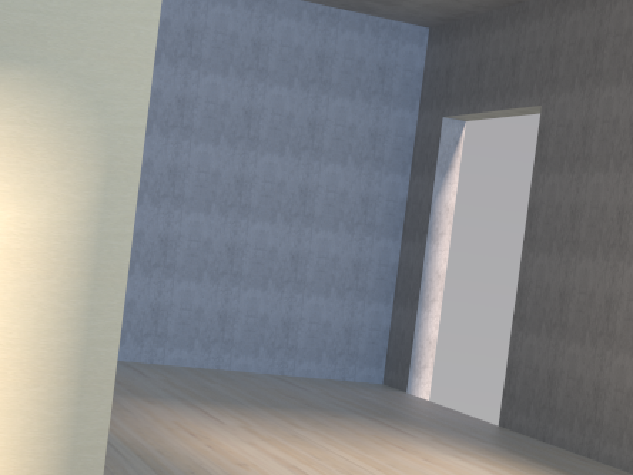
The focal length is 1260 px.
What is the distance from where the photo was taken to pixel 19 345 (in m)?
3.62

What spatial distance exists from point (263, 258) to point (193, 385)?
1566mm

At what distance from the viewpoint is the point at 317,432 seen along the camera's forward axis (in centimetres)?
667

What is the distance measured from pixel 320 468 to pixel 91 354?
2.11 meters

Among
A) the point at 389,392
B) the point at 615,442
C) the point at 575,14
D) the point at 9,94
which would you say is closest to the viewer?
the point at 9,94

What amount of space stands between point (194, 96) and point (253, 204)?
88 cm

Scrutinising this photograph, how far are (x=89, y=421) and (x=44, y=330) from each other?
0.98 feet

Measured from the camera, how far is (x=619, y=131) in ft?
23.4

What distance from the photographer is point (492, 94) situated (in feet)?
28.4

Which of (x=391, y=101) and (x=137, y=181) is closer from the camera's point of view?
(x=137, y=181)

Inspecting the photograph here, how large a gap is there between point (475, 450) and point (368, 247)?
10.3ft

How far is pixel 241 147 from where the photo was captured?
931 cm

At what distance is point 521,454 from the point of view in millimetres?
6812

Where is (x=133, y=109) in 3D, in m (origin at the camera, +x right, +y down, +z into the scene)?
(-0.53, -0.37, 3.71)

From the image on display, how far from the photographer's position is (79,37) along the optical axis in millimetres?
3653

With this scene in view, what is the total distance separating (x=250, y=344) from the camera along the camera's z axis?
369 inches

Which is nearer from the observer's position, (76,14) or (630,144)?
(76,14)

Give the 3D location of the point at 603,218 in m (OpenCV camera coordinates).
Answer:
(1.64, -0.11, 7.17)

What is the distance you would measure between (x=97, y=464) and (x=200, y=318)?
5.54m

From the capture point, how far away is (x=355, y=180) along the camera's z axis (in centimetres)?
962

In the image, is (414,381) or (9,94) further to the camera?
(414,381)

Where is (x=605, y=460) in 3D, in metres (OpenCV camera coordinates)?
(1.59, 1.22, 6.83)

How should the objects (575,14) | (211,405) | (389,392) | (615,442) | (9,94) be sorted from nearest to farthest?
1. (9,94)
2. (615,442)
3. (211,405)
4. (575,14)
5. (389,392)
